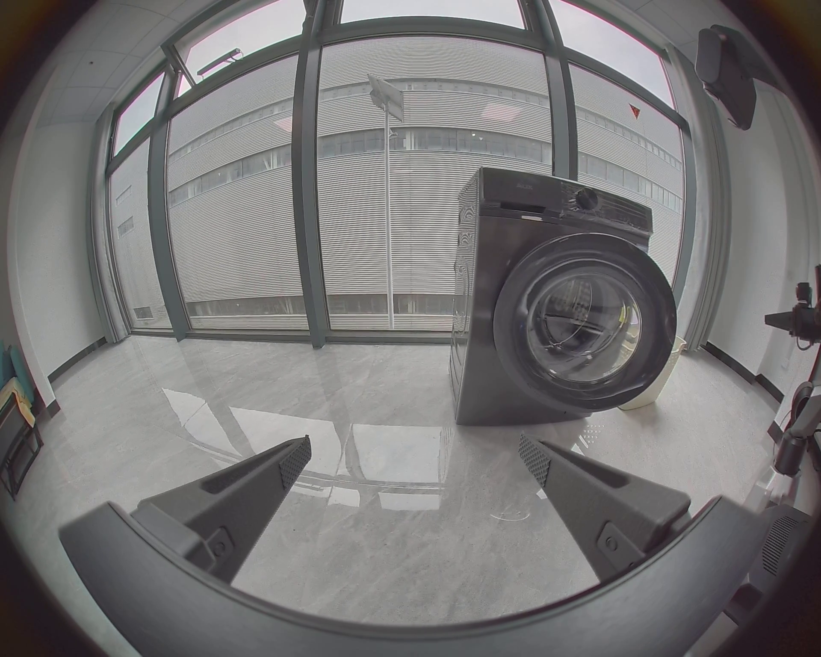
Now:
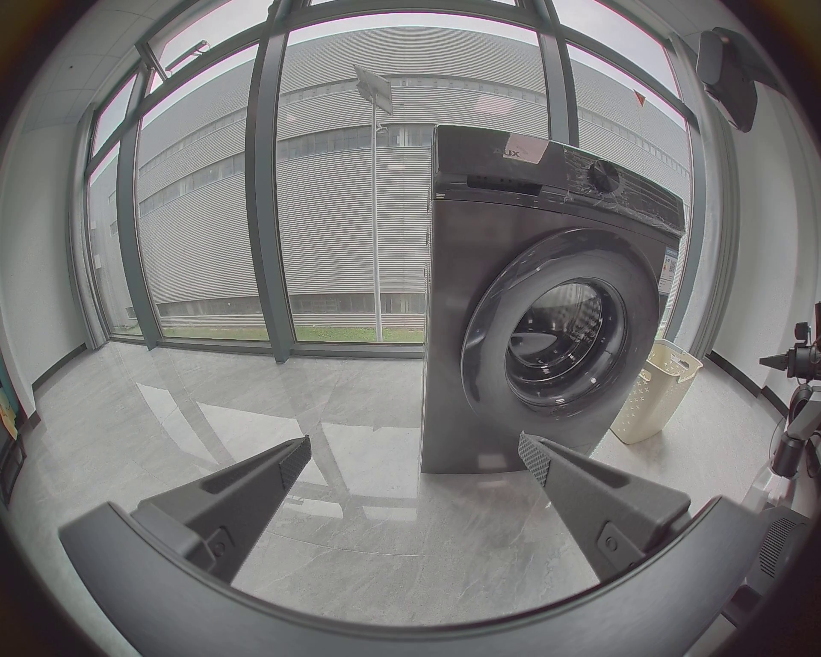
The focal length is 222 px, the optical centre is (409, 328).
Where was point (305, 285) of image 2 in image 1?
[342, 279]
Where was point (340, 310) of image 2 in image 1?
[372, 301]
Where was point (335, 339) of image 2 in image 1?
[367, 327]
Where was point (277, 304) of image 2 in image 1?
[317, 292]
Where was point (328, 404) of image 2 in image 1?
[369, 378]
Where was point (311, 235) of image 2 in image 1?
[350, 235]
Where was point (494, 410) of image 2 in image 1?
[515, 363]
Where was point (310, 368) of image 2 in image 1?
[346, 352]
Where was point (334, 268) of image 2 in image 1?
[369, 264]
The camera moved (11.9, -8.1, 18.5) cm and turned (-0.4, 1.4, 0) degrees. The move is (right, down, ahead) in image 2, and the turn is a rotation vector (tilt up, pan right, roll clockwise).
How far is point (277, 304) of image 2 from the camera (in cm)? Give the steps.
Match in image 1: (317, 292)
Lens distortion: too large to triangulate
Depth ≈ 107.7 cm
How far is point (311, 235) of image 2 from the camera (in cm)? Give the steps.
Match in image 1: (350, 235)
Lens distortion: too large to triangulate
Depth ≈ 102.8 cm
